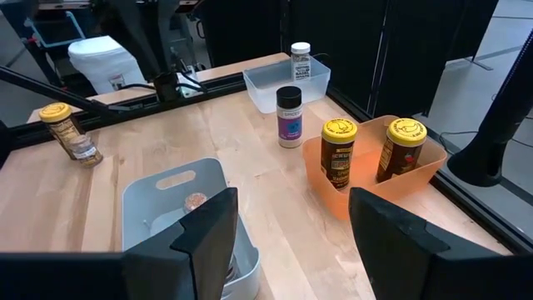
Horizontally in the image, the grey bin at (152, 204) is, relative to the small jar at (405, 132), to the left.
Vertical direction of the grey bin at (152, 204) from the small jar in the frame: down
